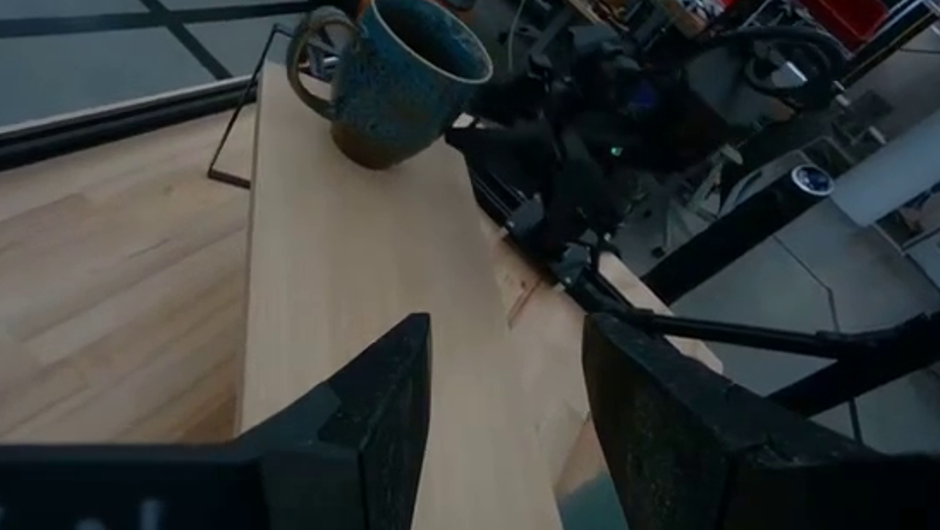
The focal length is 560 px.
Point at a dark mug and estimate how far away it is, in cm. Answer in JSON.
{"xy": [415, 67], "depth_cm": 36.3}
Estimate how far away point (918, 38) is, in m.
4.062
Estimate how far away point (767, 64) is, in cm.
38.1
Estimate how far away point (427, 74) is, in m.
0.366
